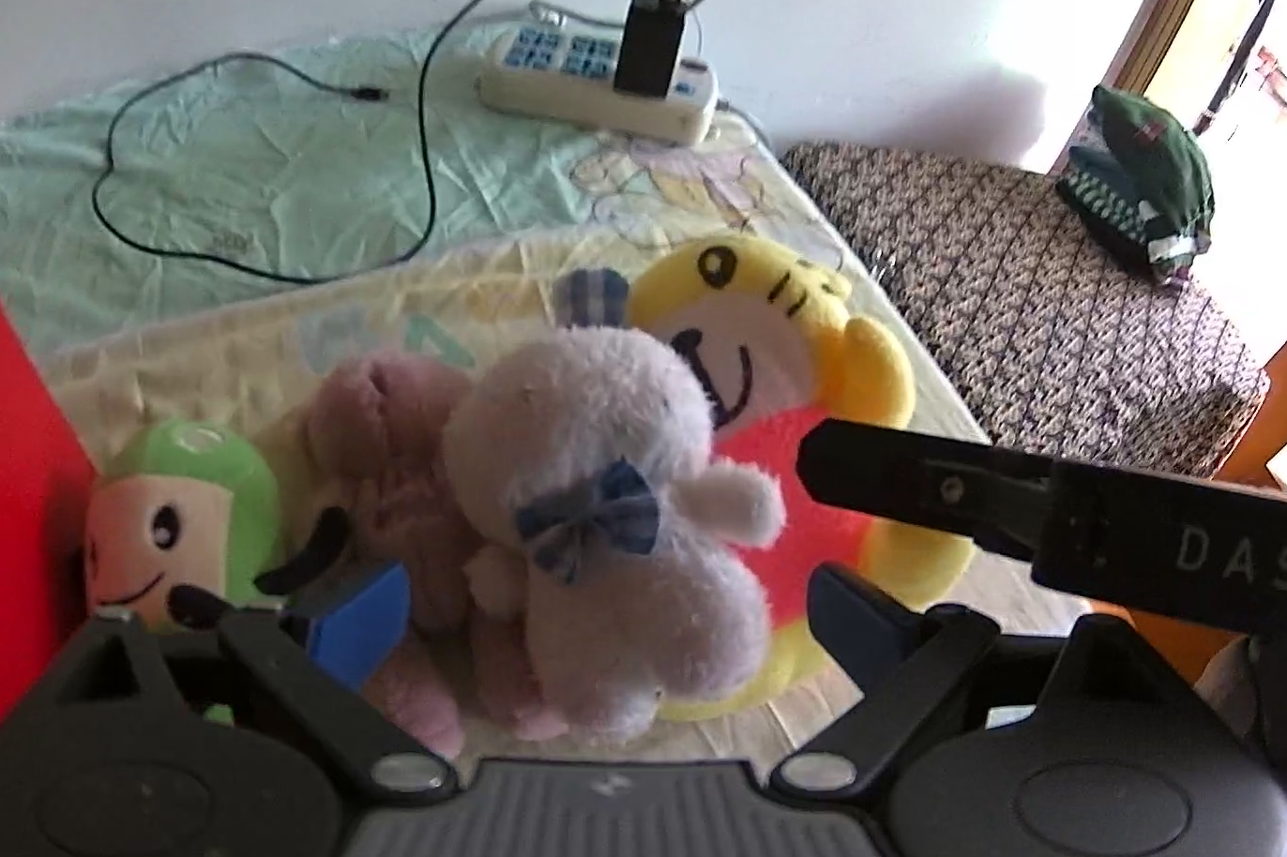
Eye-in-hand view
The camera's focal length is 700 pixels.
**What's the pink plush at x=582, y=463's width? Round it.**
Around 11 centimetres

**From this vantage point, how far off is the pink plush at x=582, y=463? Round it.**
Around 18 centimetres

